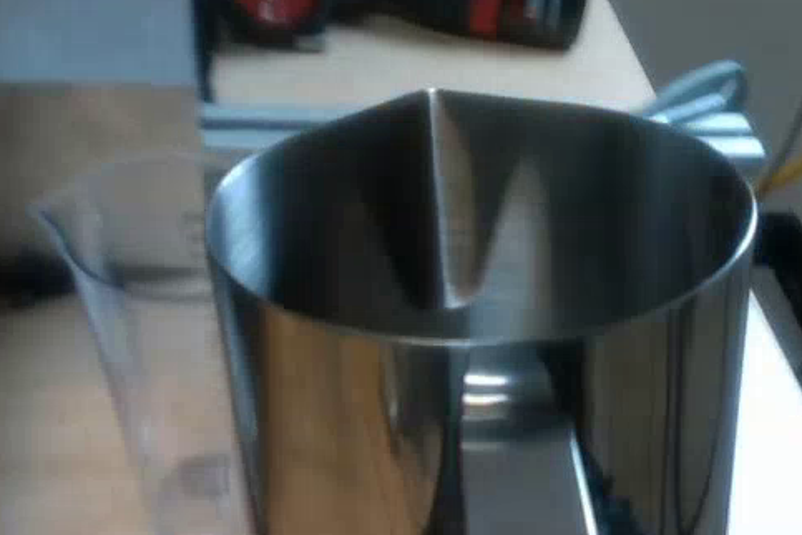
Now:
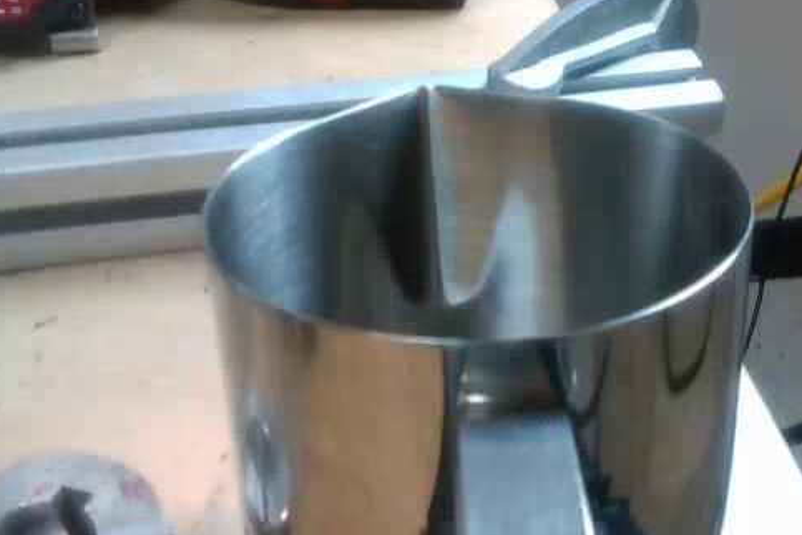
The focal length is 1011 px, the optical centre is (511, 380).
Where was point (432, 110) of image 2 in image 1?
moved
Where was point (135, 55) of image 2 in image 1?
[352, 59]
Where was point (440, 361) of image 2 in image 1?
moved
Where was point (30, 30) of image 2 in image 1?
[288, 34]
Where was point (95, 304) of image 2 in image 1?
hidden
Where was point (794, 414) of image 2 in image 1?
hidden
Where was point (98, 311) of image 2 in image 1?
hidden
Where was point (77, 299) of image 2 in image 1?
hidden
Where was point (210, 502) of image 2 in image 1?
hidden
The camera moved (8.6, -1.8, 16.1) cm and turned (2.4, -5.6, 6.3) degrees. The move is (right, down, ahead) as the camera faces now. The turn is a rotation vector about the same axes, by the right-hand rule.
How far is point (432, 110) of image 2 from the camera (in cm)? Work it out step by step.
In image 1: it moved, so can't triangulate
Depth ≈ 17.8 cm
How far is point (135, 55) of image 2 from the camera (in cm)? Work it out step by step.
In image 1: (352, 59)
Lens distortion: small
Without the rotation = (352, 59) rotated by (-2.4, 5.6, -6.3) degrees = (422, 122)
Shift in x = 422 - 135 = 287 px
Pixels from centre = 422 - 511 = -89 px
Depth = (focal length × move right - pixels from centre × move ahead) / shift = (1011 × 8.6 - (-89) × 16.1) / 287 = (8694.6 - (-1432.9)) / 287 = 10127.5 / 287 = 35.3 cm
